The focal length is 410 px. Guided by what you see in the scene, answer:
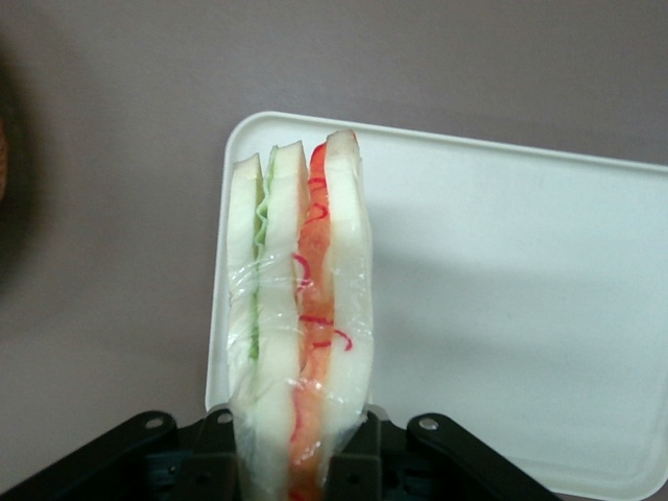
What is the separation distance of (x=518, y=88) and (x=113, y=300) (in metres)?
0.356

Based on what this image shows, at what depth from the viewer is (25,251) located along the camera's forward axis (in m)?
0.331

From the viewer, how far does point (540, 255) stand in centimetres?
30.7

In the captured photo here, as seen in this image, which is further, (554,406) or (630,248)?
(554,406)

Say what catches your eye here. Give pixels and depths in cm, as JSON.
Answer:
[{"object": "sandwich", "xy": [297, 313], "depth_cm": 10.9}]

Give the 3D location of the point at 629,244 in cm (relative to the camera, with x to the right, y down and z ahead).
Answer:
(21.9, -0.8, 30.1)

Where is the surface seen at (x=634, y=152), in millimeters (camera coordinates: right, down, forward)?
(215, -75, 291)

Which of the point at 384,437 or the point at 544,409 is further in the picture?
the point at 544,409

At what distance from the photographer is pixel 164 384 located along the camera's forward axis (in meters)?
0.347

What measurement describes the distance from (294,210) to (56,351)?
33.7 centimetres

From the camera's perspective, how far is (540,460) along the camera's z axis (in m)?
0.336

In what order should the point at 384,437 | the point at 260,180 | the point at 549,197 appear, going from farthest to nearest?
the point at 549,197
the point at 260,180
the point at 384,437

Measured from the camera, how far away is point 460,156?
297 millimetres

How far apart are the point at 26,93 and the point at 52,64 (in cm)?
3.1

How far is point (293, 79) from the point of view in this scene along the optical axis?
296 mm

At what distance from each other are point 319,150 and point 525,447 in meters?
0.324

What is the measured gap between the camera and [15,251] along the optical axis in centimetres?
33.1

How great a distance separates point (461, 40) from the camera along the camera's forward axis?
28.5cm
